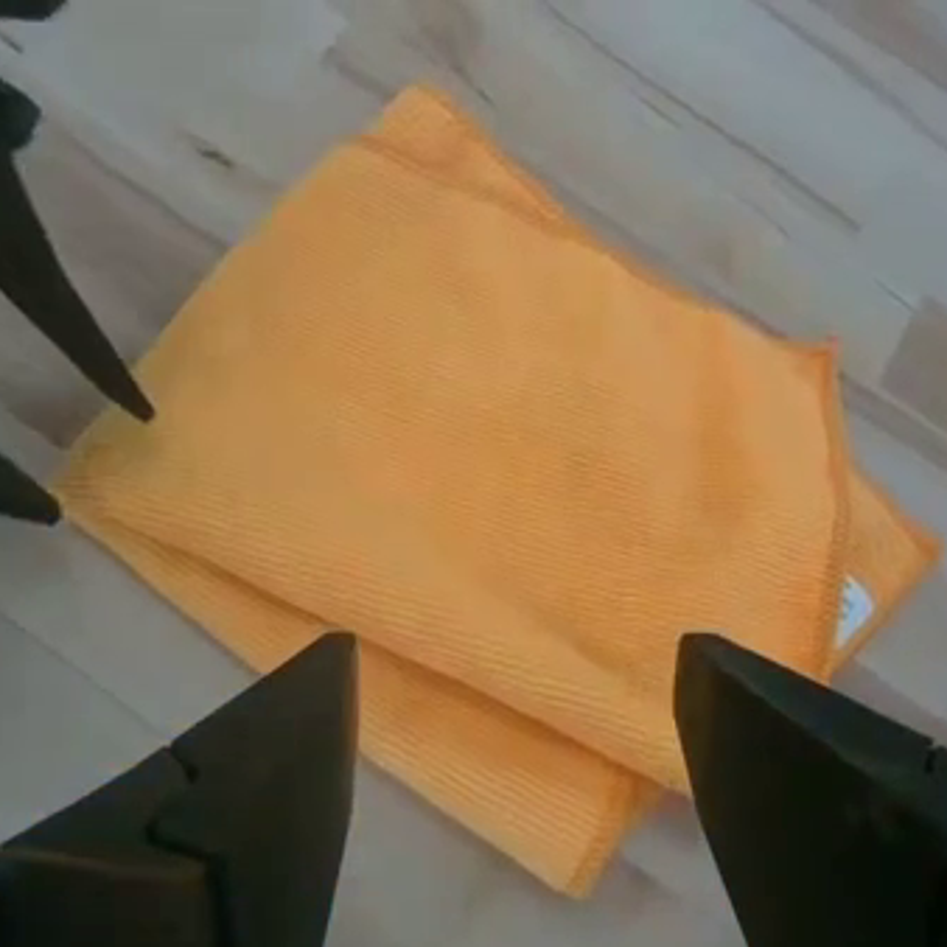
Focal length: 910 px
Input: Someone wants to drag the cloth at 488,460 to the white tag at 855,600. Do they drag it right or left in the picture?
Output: right
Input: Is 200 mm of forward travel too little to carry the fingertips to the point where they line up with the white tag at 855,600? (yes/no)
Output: no
